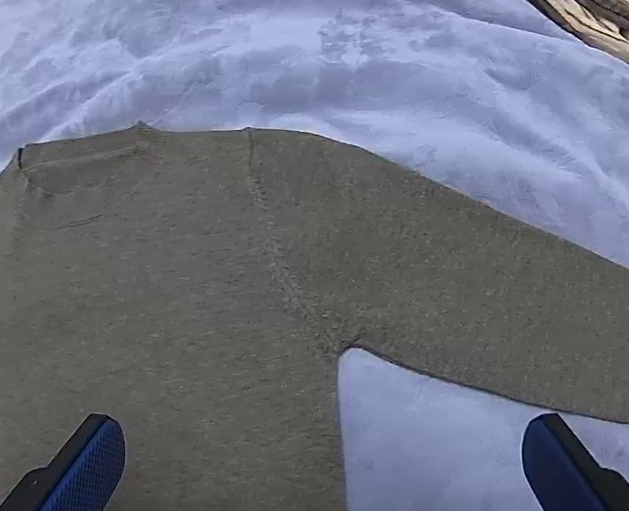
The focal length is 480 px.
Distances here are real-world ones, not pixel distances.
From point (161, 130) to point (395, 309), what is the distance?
257 mm

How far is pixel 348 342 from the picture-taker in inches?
12.58

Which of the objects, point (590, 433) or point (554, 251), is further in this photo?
point (554, 251)

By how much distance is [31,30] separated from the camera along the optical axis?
51.2 centimetres

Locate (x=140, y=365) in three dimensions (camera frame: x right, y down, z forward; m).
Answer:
(-0.127, 0.079, 0.327)

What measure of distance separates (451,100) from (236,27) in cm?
23.9

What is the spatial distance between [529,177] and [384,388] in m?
0.197

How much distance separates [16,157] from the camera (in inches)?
15.41

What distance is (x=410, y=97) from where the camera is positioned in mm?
384

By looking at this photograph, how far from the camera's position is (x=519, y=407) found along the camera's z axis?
0.968 feet

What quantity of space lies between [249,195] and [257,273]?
64mm

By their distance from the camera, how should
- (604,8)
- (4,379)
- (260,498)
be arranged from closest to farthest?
1. (260,498)
2. (4,379)
3. (604,8)

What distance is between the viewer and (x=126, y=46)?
1.535 feet

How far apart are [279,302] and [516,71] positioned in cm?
29.3

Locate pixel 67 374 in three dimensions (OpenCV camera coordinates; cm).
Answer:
(-19.2, 9.0, 32.7)

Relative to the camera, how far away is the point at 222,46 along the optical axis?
0.431 meters

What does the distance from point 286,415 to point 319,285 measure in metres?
0.093

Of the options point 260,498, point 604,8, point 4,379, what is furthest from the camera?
point 604,8

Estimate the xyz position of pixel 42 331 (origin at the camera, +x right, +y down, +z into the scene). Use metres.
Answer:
(-0.222, 0.059, 0.341)

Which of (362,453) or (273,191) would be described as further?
(273,191)

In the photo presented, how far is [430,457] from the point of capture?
28.6 centimetres

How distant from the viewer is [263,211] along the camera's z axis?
361 millimetres

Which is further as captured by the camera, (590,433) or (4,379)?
(4,379)
